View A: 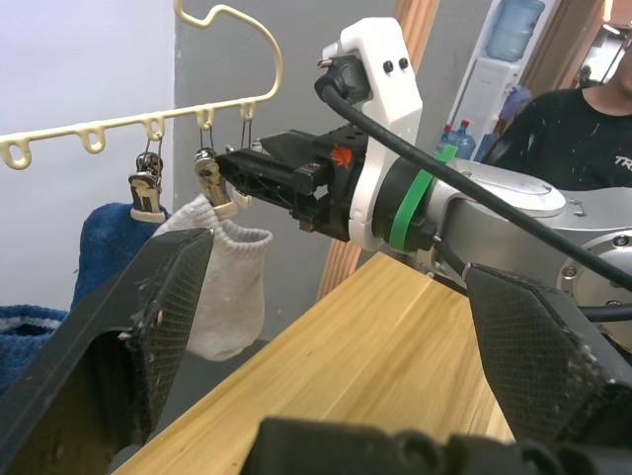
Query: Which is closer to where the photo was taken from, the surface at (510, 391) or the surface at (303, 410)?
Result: the surface at (510, 391)
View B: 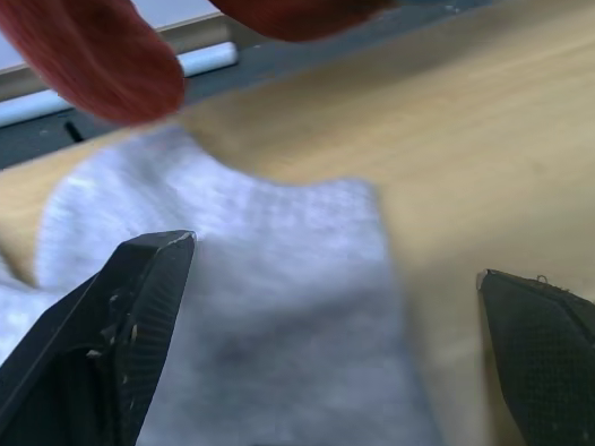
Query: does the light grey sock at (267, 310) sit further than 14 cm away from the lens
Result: no
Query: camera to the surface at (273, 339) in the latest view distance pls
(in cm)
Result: 9.7 cm
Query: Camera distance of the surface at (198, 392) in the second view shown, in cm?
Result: 9.2 cm
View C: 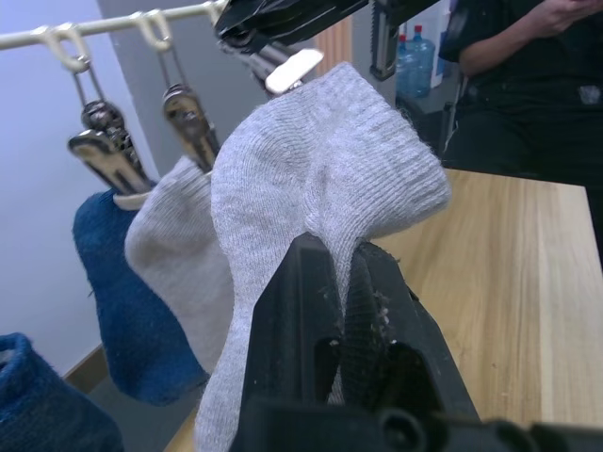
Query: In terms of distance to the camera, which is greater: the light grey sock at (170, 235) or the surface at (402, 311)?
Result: the light grey sock at (170, 235)
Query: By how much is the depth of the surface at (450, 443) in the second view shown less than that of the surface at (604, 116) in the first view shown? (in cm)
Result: 77.9 cm
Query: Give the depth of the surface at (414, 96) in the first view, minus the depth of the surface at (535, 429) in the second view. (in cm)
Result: 10.6 cm
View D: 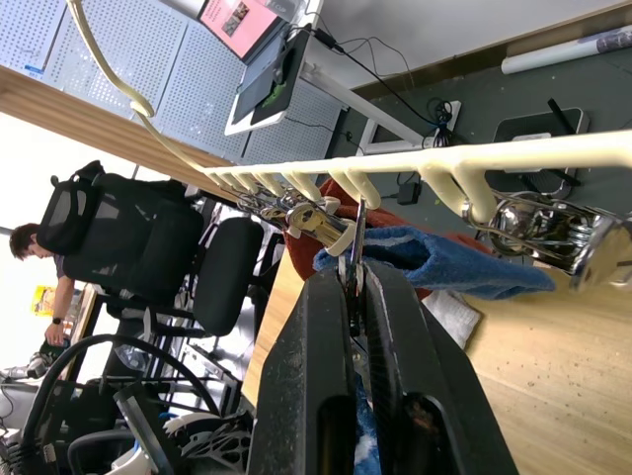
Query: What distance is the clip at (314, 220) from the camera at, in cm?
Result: 13.1 cm
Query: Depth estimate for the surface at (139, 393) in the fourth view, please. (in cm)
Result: 18.7 cm
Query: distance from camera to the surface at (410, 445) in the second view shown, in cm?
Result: 8.6 cm
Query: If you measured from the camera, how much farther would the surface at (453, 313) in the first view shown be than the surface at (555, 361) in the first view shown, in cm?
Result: 45.5 cm
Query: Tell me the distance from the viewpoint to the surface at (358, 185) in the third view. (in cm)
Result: 8.9 cm
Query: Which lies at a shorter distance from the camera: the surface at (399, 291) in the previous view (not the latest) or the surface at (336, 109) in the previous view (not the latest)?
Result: the surface at (399, 291) in the previous view (not the latest)
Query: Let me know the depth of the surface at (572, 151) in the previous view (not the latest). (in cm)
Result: 87.3 cm
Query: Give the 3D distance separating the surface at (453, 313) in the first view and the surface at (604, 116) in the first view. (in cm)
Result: 69.6 cm
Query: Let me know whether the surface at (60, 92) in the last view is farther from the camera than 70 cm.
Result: no
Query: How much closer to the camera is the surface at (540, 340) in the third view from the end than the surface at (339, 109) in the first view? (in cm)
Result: 7.5 cm
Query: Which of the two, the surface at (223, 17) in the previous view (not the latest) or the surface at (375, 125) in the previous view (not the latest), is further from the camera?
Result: the surface at (223, 17) in the previous view (not the latest)
